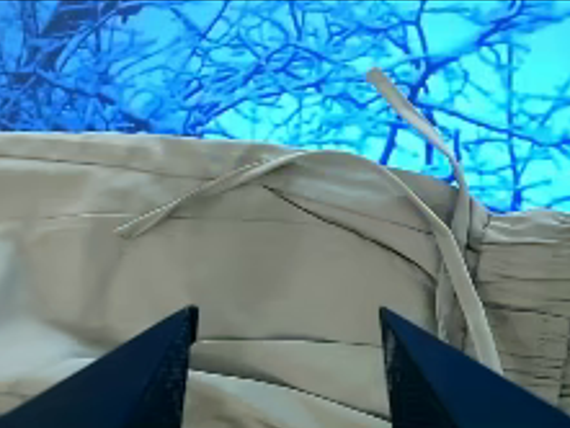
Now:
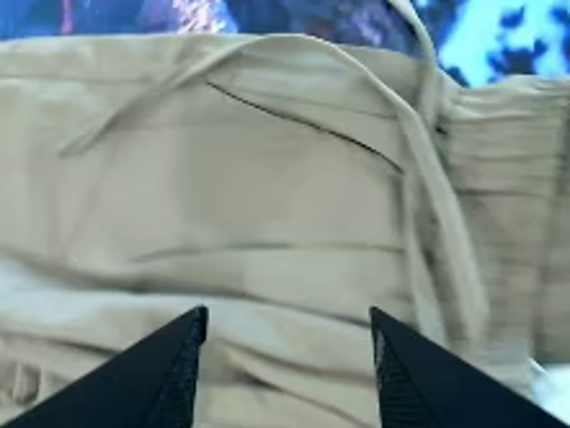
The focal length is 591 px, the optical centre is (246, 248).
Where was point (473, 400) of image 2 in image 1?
on the gripper
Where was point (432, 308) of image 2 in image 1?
hidden
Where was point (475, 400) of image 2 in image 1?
on the gripper
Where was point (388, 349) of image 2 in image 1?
on the gripper
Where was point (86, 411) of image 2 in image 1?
on the gripper
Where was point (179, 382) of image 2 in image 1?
on the gripper
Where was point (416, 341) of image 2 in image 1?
on the gripper
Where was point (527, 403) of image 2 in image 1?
on the gripper
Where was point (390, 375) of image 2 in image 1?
on the gripper
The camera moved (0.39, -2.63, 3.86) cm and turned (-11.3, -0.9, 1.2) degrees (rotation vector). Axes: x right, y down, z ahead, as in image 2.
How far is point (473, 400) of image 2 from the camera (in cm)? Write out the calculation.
Same point in image 1: it moves with the camera, so can't triangulate
Estimated depth ≈ 11.4 cm
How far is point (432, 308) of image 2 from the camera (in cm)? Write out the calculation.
Same point in image 1: hidden, so can't triangulate
Estimated depth ≈ 32.3 cm
